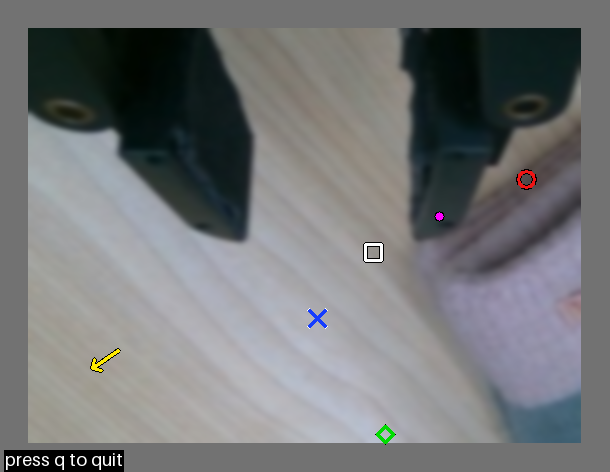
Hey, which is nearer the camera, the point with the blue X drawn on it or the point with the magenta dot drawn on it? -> The point with the magenta dot drawn on it.
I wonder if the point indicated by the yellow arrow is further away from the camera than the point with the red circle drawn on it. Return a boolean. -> True
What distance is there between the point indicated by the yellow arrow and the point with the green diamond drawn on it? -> About 4.0 in.
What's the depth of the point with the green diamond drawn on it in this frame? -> About 7.3 in.
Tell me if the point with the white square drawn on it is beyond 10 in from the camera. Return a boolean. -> False
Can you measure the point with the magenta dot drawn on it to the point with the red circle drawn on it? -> About 3.0 in.
